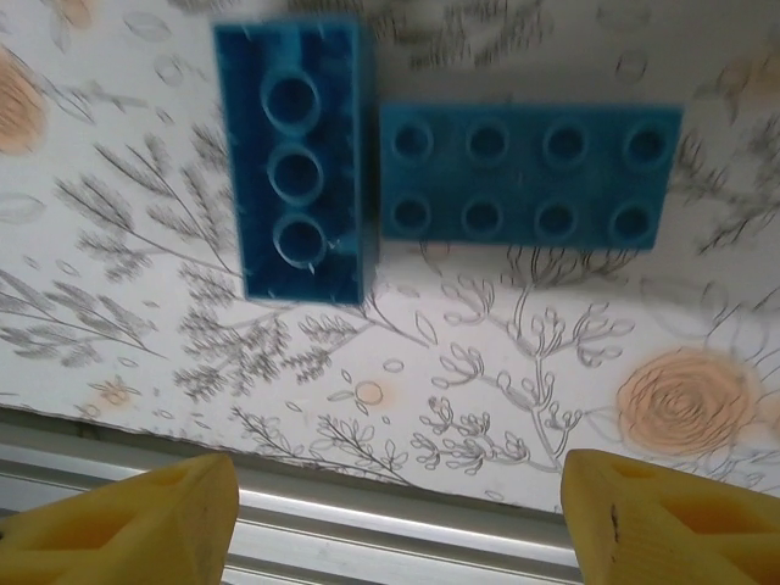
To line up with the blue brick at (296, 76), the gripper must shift left.
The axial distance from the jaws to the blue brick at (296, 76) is 4.3 centimeters.
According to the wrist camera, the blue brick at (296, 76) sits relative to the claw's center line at 7.1 centimeters up.
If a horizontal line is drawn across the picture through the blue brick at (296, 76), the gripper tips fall below it.
